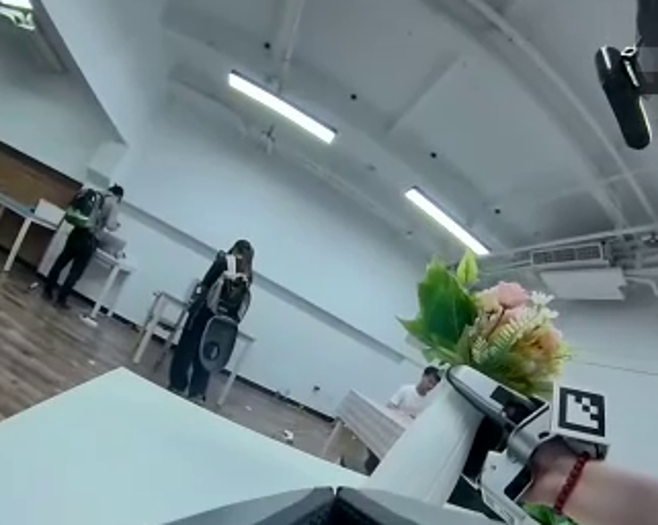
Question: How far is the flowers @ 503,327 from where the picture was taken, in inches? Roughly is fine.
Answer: ~14 in

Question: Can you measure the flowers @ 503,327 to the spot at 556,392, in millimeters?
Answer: ~114 mm

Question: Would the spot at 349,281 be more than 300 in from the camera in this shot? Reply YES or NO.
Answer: NO

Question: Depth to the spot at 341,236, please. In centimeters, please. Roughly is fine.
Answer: ~457 cm

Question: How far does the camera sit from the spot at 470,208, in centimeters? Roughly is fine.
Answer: ~392 cm

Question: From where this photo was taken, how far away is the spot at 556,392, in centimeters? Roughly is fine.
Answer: ~26 cm

